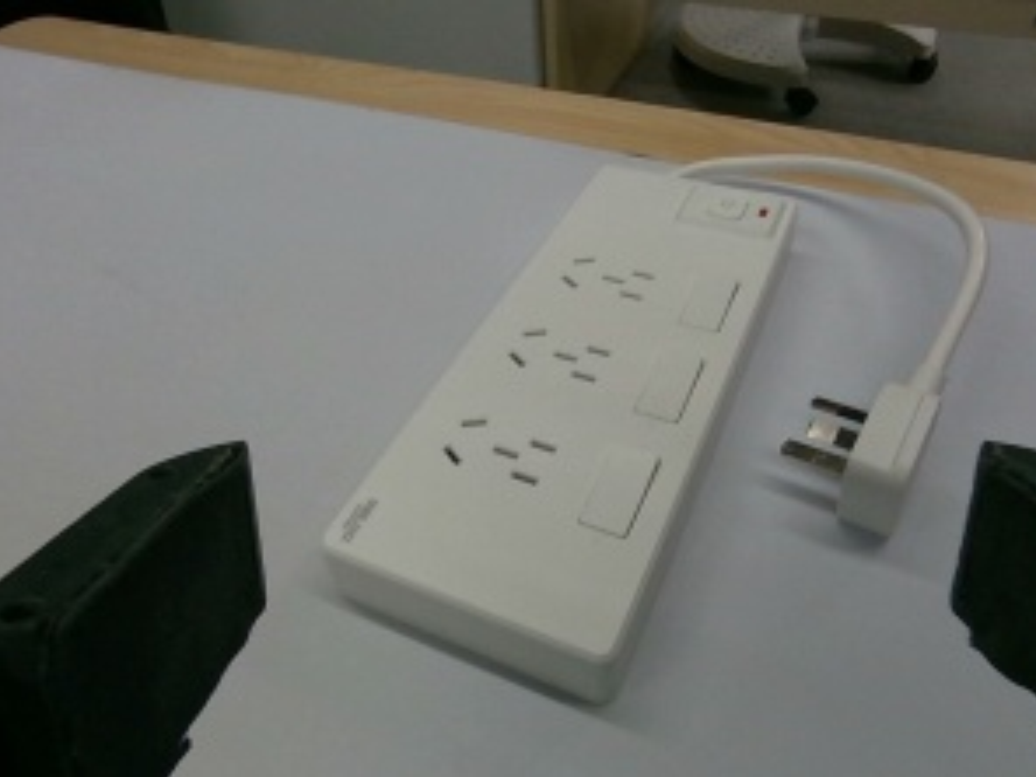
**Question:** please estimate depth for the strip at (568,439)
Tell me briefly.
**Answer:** From the lens, the strip at (568,439) is about 22.5 cm away.

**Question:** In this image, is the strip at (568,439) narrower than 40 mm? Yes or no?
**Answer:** no

